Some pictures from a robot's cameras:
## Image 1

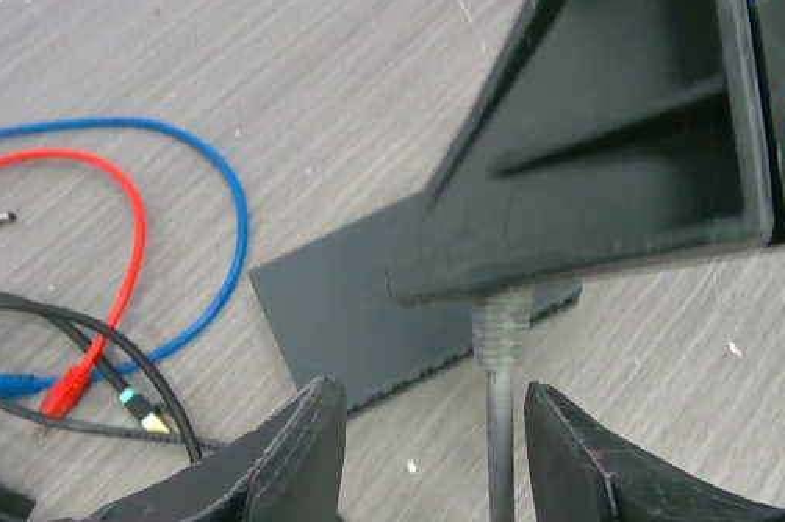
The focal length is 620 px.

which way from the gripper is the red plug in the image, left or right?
left
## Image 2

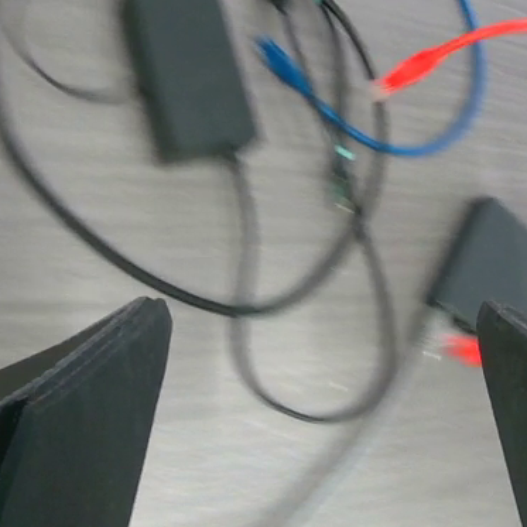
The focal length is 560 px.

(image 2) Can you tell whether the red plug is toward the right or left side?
right
